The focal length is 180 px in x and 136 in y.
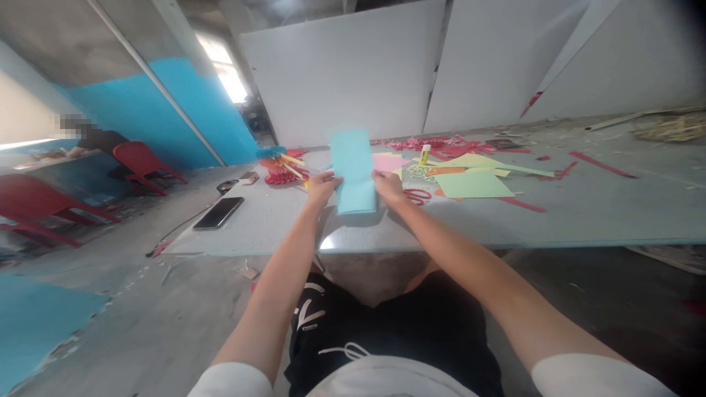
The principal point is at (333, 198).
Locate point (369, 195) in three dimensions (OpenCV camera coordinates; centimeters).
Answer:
(8.6, -1.0, 42.5)

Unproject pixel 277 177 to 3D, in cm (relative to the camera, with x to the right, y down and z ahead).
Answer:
(-21.2, -10.5, 66.8)

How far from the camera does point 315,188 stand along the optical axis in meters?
0.405

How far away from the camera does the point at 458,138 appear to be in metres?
0.867

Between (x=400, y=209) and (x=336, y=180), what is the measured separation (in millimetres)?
182

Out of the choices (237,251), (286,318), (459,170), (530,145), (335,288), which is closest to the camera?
(286,318)

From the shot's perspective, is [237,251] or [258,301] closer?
[258,301]

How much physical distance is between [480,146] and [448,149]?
12.1 centimetres

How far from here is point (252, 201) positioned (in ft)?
1.901

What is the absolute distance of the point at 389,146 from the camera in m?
0.894

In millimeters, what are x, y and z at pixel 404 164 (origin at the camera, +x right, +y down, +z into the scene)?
(273, -172, 672)

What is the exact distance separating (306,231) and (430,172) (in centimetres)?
49.2

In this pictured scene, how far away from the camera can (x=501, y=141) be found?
0.760 meters

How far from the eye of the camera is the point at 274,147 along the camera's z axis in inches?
26.14

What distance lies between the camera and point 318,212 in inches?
15.09

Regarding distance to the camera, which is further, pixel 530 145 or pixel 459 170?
pixel 530 145

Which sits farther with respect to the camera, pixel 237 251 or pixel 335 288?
pixel 335 288

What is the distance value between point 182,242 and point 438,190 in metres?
0.708

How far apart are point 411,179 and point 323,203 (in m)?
0.336

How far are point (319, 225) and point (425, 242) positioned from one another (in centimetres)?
22.6

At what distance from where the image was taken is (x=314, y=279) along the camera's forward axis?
0.613 m

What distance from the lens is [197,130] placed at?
3.034 meters

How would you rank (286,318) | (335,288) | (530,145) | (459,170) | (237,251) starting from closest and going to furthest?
1. (286,318)
2. (237,251)
3. (459,170)
4. (335,288)
5. (530,145)
